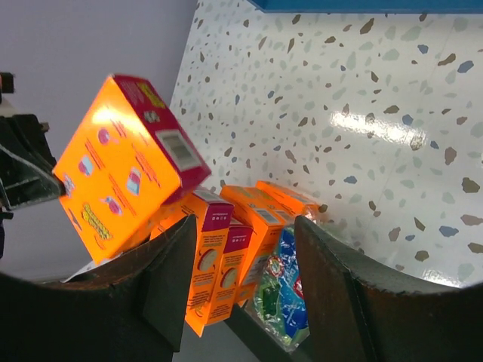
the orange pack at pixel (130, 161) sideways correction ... 9 centimetres to the left.
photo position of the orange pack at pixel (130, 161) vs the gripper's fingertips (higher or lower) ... Higher.
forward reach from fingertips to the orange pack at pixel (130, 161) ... 9 centimetres.
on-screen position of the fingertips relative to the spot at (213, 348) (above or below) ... Above.
